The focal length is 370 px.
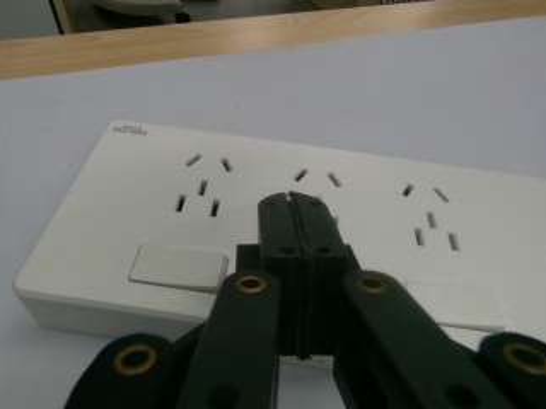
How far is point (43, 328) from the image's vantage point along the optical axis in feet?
0.405

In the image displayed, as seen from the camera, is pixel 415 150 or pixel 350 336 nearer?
pixel 350 336

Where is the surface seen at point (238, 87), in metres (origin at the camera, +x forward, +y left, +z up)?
(0.232, 0.022, 0.074)

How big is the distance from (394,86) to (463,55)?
0.086m

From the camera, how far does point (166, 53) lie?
0.947 feet

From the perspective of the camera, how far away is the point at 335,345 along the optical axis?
79 millimetres

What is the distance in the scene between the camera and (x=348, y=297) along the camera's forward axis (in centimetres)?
7.0

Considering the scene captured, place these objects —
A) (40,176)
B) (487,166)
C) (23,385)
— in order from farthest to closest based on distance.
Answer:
(487,166), (40,176), (23,385)

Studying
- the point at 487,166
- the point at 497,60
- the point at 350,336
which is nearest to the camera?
the point at 350,336

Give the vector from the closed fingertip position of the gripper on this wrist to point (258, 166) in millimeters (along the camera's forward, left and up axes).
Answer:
(38, 9, 23)

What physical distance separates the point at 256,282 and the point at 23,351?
3.84 inches

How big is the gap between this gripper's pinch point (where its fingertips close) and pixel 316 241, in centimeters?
3.0

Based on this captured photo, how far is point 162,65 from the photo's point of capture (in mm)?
239

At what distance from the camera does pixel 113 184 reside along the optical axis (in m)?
0.137

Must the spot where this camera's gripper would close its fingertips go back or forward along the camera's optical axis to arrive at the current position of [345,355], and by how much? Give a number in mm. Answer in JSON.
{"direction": "back", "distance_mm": 40}

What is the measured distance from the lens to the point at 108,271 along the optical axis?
11.4 cm

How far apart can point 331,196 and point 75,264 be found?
94mm

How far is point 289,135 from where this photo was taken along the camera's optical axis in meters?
0.208

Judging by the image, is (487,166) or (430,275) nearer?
(430,275)

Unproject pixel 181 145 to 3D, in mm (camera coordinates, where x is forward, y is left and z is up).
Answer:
(155, 39, 25)

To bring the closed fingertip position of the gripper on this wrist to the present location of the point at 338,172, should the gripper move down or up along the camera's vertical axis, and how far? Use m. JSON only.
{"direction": "up", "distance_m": 0.021}

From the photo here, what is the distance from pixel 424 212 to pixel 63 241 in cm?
13.1

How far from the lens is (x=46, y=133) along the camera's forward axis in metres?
0.186

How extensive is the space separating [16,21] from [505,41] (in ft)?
4.035

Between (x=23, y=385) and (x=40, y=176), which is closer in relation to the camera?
(x=23, y=385)

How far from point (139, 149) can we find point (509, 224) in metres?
0.151

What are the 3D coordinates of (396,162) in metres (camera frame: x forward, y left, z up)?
(0.164, -0.053, 0.018)
